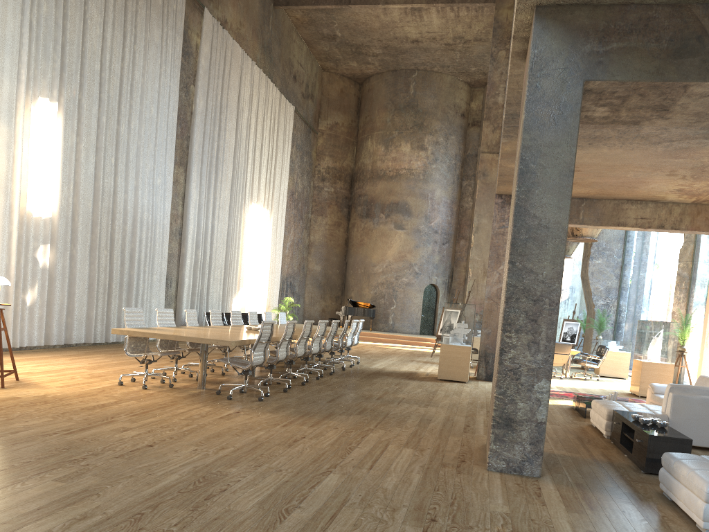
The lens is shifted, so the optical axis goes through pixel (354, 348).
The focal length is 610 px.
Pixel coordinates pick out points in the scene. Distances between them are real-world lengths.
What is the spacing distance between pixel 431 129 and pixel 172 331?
21.0 meters

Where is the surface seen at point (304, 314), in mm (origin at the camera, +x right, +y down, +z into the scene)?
(-2251, -1553, 27662)

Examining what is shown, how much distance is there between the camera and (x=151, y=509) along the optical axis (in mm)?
3581

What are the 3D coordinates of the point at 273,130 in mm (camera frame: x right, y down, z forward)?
(-2835, -7650, 21388)

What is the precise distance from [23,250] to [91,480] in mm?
7927

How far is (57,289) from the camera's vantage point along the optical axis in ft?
37.1

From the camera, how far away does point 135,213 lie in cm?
1357

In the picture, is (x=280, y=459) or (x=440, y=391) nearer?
(x=280, y=459)

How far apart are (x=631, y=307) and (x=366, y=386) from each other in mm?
38599

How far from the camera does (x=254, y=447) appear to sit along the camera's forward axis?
5301 millimetres

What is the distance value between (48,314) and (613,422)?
975 centimetres

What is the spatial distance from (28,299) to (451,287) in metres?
19.9

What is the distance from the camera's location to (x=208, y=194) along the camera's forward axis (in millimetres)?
17032

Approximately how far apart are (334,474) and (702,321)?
23124 mm

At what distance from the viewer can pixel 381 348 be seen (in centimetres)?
2023

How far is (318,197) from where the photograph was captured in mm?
27362

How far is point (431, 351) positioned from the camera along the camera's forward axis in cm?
2107

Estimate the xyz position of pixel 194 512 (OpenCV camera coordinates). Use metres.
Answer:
(-0.94, 0.97, 3.60)

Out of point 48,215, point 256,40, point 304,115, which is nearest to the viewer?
point 48,215

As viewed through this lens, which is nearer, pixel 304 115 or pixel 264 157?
pixel 264 157

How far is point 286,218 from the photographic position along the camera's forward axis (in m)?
24.1

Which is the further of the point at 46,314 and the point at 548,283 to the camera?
the point at 46,314

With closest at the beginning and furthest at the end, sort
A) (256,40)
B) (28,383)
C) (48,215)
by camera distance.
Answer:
(28,383), (48,215), (256,40)
